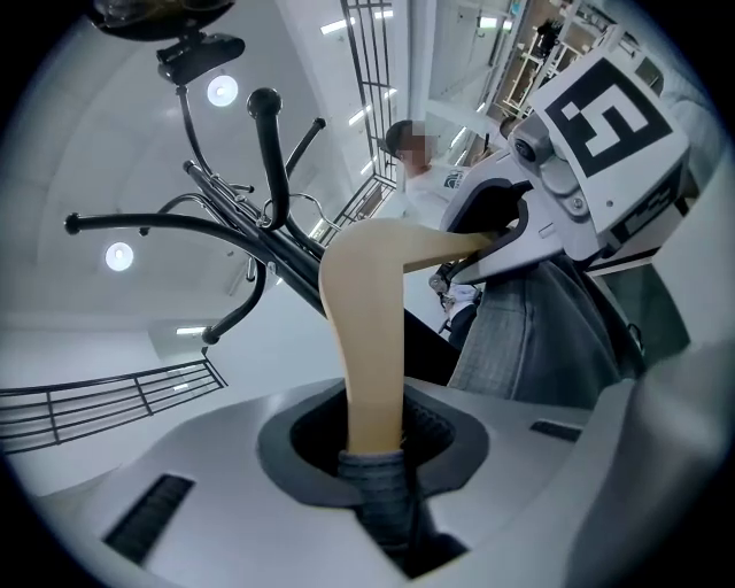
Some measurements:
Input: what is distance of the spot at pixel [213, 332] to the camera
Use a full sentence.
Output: The camera is separated from the spot at pixel [213, 332] by 6.0 inches.
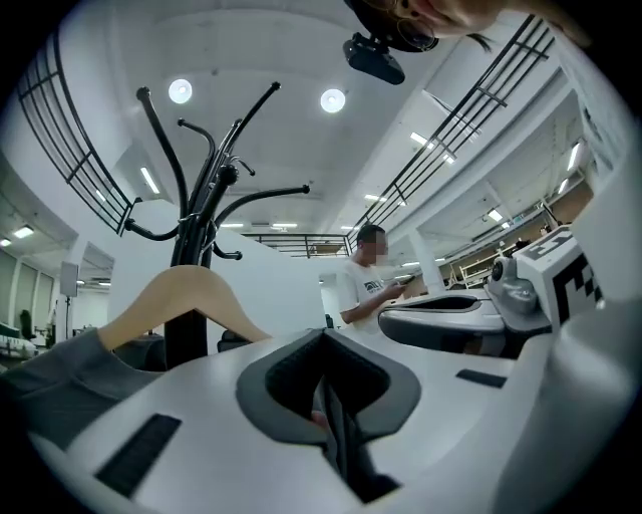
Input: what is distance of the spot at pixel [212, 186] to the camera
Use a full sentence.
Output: The camera is separated from the spot at pixel [212, 186] by 8.7 inches.
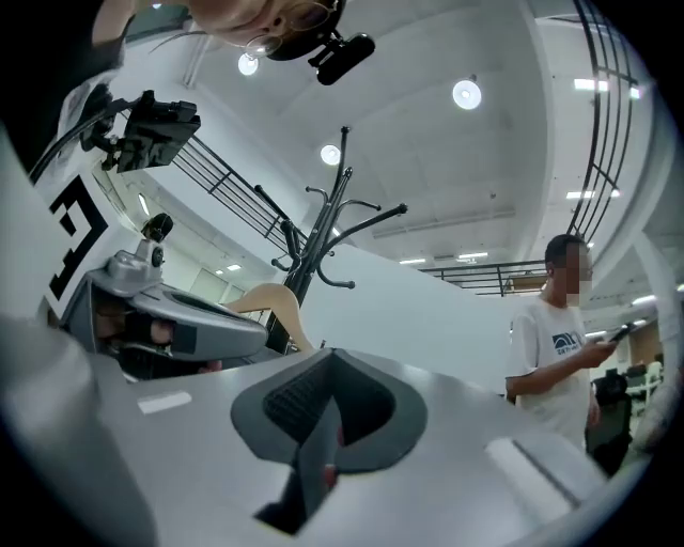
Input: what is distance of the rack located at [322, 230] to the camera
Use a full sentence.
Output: The camera is separated from the rack located at [322, 230] by 15.4 inches.
